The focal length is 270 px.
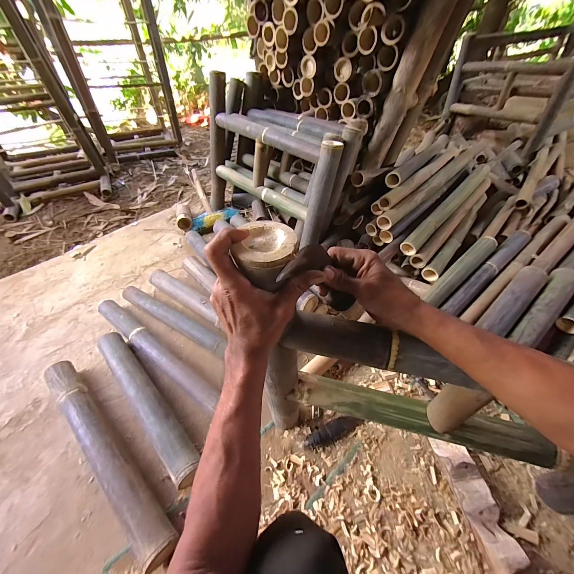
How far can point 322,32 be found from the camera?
954 mm

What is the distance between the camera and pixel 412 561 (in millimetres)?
552

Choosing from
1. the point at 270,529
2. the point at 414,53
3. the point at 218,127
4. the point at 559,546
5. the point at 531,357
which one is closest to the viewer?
the point at 531,357

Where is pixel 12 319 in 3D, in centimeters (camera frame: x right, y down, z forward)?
(-104.8, 12.5, 103.3)

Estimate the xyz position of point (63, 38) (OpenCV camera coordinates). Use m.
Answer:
(-1.390, -1.543, 1.681)

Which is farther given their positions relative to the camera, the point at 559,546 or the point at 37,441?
the point at 37,441

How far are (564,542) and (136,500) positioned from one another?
35.41 inches

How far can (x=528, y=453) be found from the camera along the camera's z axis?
1.498 ft

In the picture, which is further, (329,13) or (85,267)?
(85,267)

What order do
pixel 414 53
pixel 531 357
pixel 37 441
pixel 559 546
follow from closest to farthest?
pixel 531 357 < pixel 559 546 < pixel 37 441 < pixel 414 53

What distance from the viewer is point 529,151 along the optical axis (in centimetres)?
158.5

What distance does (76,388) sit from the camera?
2.515ft

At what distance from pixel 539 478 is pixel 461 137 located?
1.921m

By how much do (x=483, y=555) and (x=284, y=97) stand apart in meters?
1.663

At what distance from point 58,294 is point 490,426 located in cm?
148.5

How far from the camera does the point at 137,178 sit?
2.229 m

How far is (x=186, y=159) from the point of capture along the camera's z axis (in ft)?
7.876

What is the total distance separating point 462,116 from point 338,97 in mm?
1224

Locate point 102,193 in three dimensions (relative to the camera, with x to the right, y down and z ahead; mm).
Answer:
(-1367, -696, 2006)

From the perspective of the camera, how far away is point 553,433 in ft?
0.904

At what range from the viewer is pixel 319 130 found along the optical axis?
1.075 m

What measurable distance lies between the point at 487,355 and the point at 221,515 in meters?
0.334

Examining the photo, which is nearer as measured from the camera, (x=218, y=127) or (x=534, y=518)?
(x=534, y=518)
